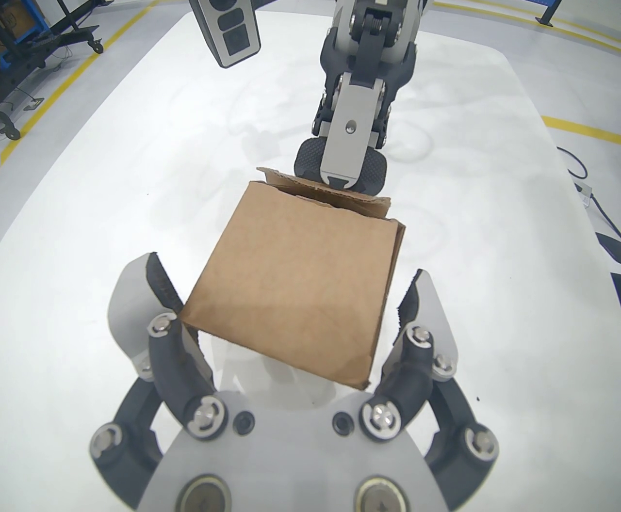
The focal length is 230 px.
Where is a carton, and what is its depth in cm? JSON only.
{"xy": [291, 229], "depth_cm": 11.5}
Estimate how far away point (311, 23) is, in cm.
38.2
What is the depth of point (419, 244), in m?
0.208
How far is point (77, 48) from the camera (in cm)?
168.9
